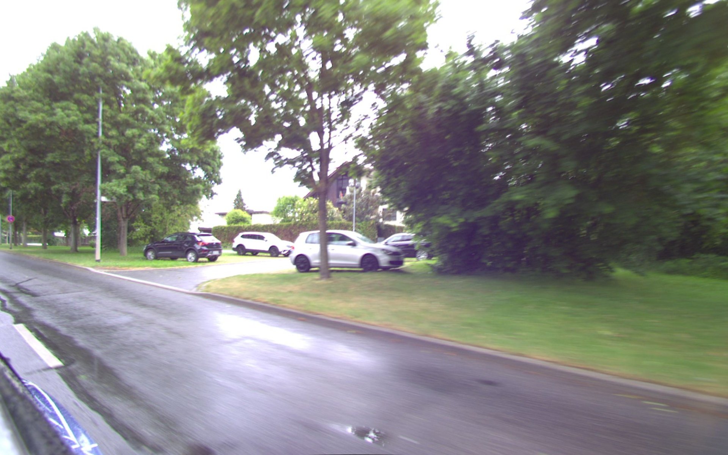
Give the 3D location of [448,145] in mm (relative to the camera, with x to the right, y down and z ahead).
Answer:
(2714, -2370, 11343)

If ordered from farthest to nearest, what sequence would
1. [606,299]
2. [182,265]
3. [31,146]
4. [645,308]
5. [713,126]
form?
[31,146] > [182,265] > [713,126] > [606,299] > [645,308]

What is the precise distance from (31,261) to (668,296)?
86.4 ft

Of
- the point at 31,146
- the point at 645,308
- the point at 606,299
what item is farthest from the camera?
the point at 31,146

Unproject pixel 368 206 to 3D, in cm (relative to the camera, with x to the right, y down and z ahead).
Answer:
(97, -186, 3651)

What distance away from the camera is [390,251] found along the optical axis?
40.7 feet

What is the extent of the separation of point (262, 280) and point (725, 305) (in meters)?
10.3

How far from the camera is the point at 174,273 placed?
13.5 meters

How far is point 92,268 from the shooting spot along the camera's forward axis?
14810 millimetres

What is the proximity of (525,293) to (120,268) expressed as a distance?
1498 cm

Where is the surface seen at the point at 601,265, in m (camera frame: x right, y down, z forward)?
(6.71, 1.05, 10.42)

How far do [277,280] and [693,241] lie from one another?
1791 centimetres

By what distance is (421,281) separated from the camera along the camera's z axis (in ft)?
32.4

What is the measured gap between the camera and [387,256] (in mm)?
12237

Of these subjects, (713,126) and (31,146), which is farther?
(31,146)

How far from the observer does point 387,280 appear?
10092mm

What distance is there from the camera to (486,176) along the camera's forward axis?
34.9 ft

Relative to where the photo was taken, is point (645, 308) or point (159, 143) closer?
point (645, 308)

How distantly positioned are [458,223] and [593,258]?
4537mm

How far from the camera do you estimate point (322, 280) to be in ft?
33.4

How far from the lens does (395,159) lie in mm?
12583

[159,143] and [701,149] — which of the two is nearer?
[701,149]

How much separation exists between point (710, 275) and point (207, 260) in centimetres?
2211
